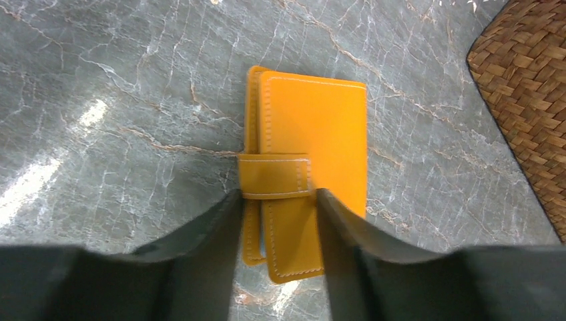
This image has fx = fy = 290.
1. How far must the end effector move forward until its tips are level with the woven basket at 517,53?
approx. 10.8 cm
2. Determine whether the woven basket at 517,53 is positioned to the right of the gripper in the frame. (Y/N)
Y
